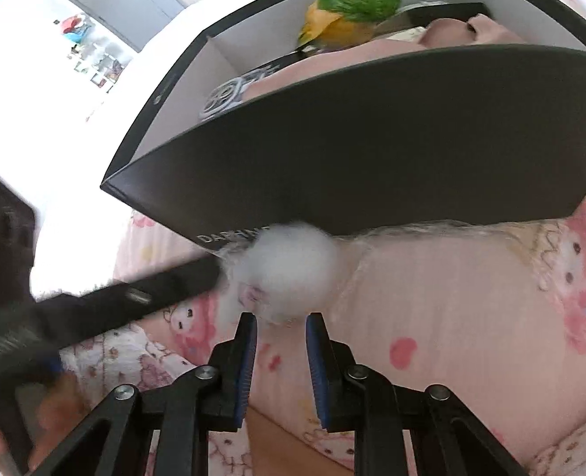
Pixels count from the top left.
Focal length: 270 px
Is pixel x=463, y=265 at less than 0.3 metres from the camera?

yes

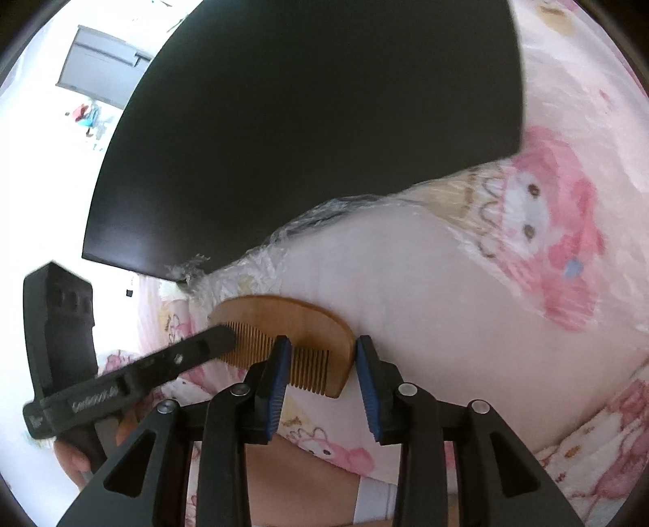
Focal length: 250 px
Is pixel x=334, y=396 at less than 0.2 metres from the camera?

yes

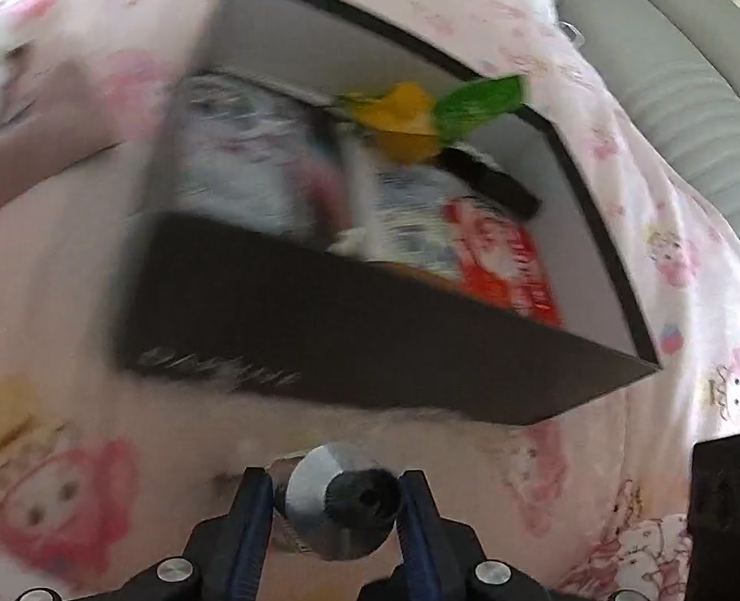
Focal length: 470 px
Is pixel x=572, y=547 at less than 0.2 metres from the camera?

no

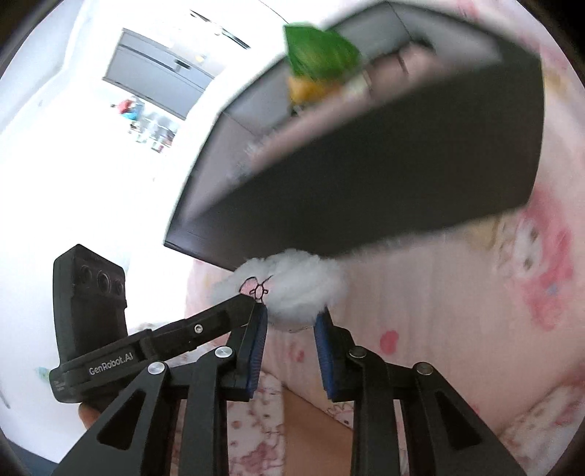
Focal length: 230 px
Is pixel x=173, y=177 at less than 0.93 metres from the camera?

yes

